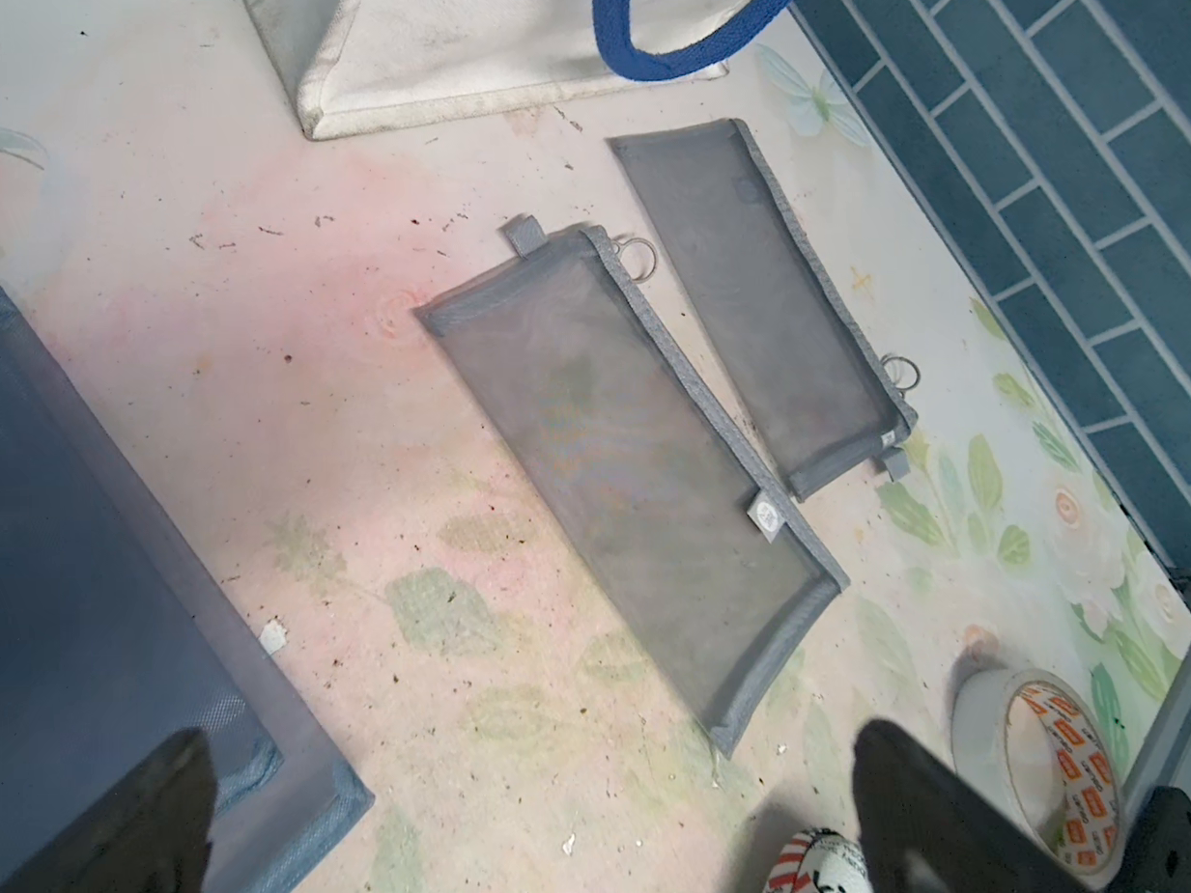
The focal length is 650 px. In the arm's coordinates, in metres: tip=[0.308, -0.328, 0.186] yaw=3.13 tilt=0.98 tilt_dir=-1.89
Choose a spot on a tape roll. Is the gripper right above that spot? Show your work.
Tape roll: pixel (1072, 820)
Spot straight below the gripper: (342, 711)
Gap right in the picture ≈ 0.389 m
Gap up in the picture ≈ -0.054 m
Picture right, in the arm's axes = (cos(yaw), sin(yaw)) = (cos(3.13), sin(3.13)) = (-1.000, 0.012)
Picture up, in the arm's axes = (-sin(yaw), cos(yaw)) = (-0.012, -1.000)
Move = gap right × picture right + gap up × picture up = 0.389 × (-1.000, 0.012) + (-0.054) × (-0.012, -1.000) = (-0.388, 0.059) m
Goal = tip + move = (0.308, -0.328) + (-0.388, 0.059) = (-0.080, -0.269) m
Distance to move = √((-0.388)² + 0.059²) = 0.392 m
Lined up (within 0.02 m)? 0.392 ≥ 0.02, so no
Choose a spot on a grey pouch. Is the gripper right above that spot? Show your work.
Grey pouch: pixel (828, 409)
Spot straight below the gripper: (342, 711)
Gap right in the picture ≈ 0.265 m
Gap up in the picture ≈ 0.147 m
Picture right, in the arm's axes = (cos(yaw), sin(yaw)) = (cos(3.13), sin(3.13)) = (-1.000, 0.012)
Picture up, in the arm's axes = (-sin(yaw), cos(yaw)) = (-0.012, -1.000)
Move = gap right × picture right + gap up × picture up = 0.265 × (-1.000, 0.012) + 0.147 × (-0.012, -1.000) = (-0.267, -0.144) m
Goal = tip + move = (0.308, -0.328) + (-0.267, -0.144) = (0.041, -0.472) m
Distance to move = √((-0.267)² + (-0.144)²) = 0.303 m
Lined up (within 0.02 m)? 0.303 ≥ 0.02, so no
